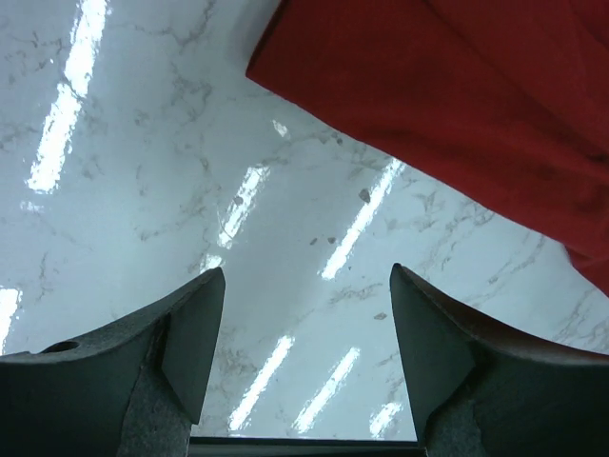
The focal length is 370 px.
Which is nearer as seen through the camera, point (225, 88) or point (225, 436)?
point (225, 88)

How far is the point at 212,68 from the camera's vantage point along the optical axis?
16.2cm

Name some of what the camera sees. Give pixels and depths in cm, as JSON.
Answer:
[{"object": "red cloth", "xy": [457, 95], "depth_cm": 20.6}]

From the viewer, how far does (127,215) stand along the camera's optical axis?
0.181 meters

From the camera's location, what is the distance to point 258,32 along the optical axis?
0.530 feet

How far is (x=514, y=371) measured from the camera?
0.060 metres

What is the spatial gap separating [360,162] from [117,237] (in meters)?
0.133

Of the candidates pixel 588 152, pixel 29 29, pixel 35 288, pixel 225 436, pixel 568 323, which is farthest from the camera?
pixel 568 323

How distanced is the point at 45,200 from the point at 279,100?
0.115 m

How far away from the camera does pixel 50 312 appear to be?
19.1 centimetres

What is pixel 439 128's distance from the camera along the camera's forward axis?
0.212 m

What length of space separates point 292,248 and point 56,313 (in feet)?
0.425

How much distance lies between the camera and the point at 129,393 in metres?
0.072

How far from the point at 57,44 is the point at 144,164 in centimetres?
5.5

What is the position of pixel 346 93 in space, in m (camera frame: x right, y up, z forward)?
(0.018, 0.067, 0.184)

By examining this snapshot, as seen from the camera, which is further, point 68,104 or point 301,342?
point 301,342

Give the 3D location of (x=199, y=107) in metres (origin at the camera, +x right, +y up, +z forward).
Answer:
(-0.050, 0.055, 0.168)

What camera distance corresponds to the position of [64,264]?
18.2 cm
